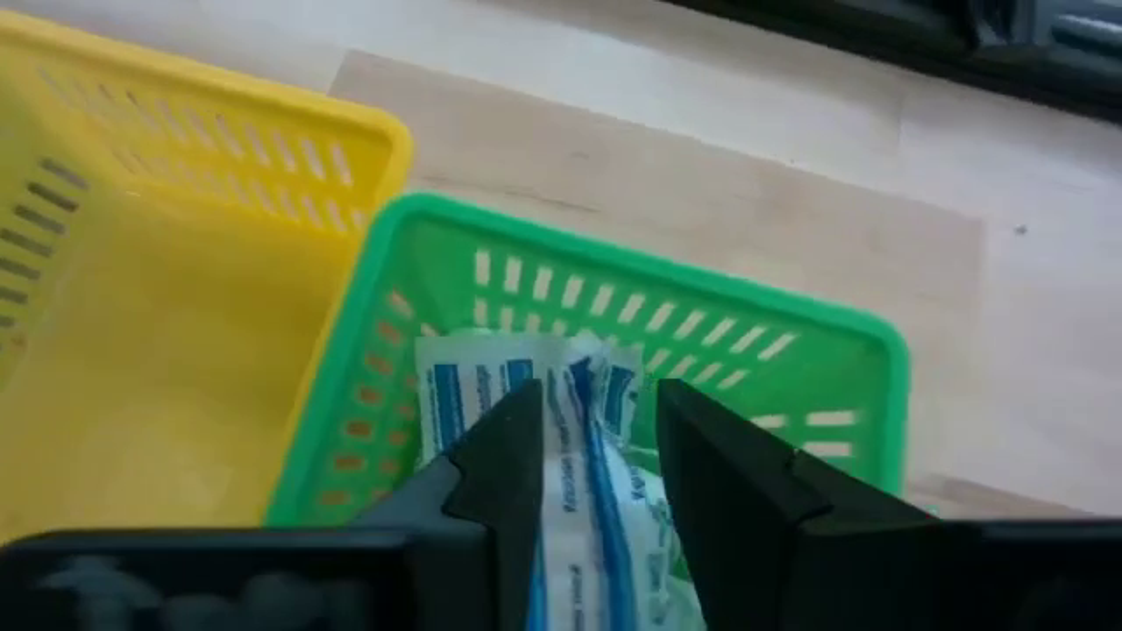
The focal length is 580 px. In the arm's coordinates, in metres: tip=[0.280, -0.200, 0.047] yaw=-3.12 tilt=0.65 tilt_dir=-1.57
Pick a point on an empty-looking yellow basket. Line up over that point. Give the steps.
Empty-looking yellow basket: at (197, 177)
Where the gripper would land: (605, 422)
Error right in the image: about -0.111 m
Error up in the image: about 0.068 m
Image right, in the arm's axes = (cos(yaw), sin(yaw)) = (cos(-3.12), sin(-3.12)) = (-1.000, -0.022)
Image up, in the arm's axes = (-sin(yaw), cos(yaw)) = (0.022, -1.000)
Move = error right * image right + error up * image up = -0.111 * (-1.000, -0.022) + 0.068 * (0.022, -1.000) = (0.112, -0.066) m
New position = tip + move = (0.280, -0.200) + (0.112, -0.066) = (0.392, -0.266) m
Distance to move = sqrt(0.112^2 + (-0.066)^2) = 0.130 m
Lined up to begin with (within 0.02 m)? 0.130 >= 0.02, so no
